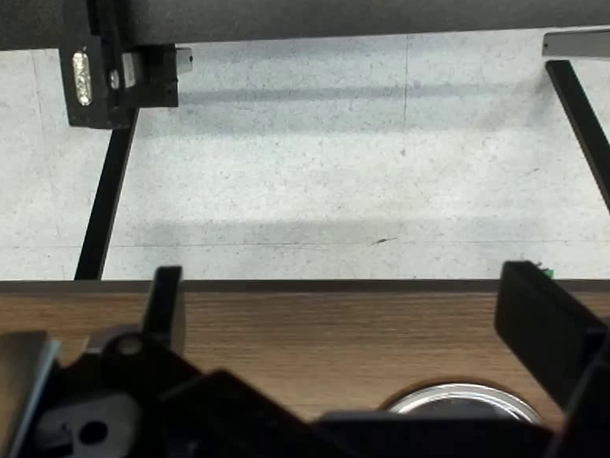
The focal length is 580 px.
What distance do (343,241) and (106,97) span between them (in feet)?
2.802

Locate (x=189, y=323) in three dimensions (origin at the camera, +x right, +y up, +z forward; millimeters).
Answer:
(-60, -49, 296)

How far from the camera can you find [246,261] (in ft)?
3.583

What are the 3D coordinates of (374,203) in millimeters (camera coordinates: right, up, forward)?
(121, 45, 1053)

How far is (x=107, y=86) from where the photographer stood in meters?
0.240

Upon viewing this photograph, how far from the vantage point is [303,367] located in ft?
0.993

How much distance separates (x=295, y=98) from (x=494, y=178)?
37.0 cm

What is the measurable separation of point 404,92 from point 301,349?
76.8 cm

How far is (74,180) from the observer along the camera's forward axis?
102.7 centimetres

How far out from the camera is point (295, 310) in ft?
0.961

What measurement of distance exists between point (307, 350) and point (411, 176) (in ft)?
2.541

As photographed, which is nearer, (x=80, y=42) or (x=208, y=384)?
(x=208, y=384)

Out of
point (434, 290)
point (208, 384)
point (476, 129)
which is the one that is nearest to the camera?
point (208, 384)

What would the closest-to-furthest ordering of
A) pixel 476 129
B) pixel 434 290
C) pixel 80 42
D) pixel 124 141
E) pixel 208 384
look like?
pixel 208 384, pixel 80 42, pixel 434 290, pixel 124 141, pixel 476 129

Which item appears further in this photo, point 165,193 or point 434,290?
point 165,193

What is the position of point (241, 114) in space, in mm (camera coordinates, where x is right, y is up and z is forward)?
(-112, 200, 1004)

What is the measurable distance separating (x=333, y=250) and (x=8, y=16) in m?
0.855

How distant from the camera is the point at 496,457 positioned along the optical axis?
93 mm

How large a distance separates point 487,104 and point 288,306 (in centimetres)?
80.6

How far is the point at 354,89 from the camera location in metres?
0.988

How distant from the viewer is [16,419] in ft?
0.297

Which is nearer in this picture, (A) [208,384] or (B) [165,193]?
(A) [208,384]

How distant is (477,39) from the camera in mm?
960
